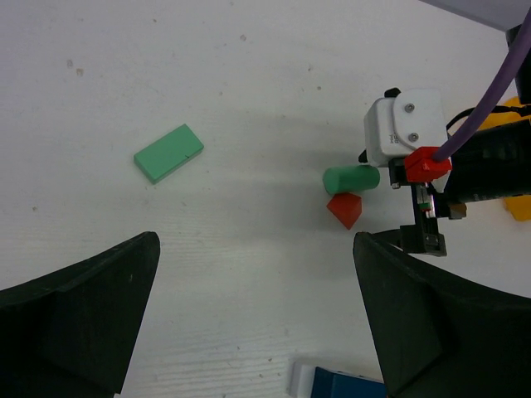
Question: If this photo were printed as a transparency, would the green round block at (x=353, y=178) appear on the right or left when viewed face-down? Return JSON.
Answer: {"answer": "left"}

Question: Sliding the green round block at (x=353, y=178) straight sideways in the image until it meets the mint green block at (x=161, y=157), which direction would it travel: left or right? Return JSON.
Answer: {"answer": "left"}

Question: If x were measured leftward from the right edge, which of the mint green block at (x=161, y=157) and the image centre would have the higher x, the object or the centre? Return JSON.
Answer: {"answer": "the object"}

Question: Is 'go left' good advice for getting the gripper to the red block at (x=345, y=205), judging by the camera view? Return JSON.
Answer: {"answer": "no"}

